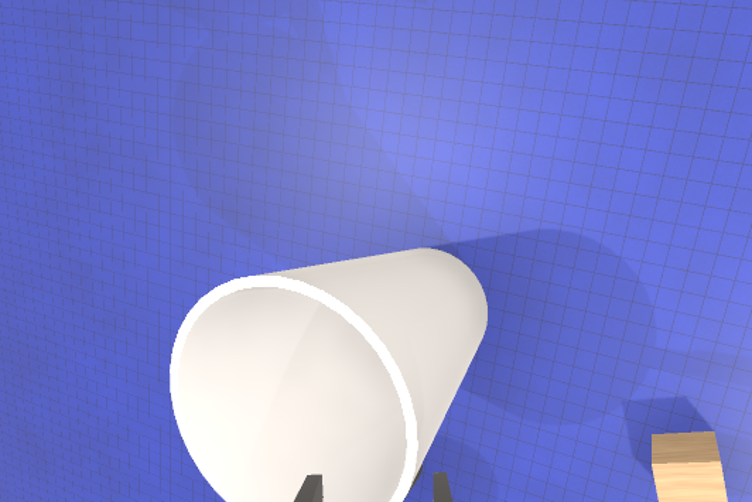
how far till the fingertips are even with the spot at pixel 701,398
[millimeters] 89 mm.
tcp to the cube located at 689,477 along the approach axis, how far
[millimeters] 68 mm.
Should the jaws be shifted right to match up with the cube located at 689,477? Yes.
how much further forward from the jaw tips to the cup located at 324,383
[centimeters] 9.2 cm.
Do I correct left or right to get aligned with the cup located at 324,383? Left.
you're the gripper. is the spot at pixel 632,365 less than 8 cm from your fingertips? No.
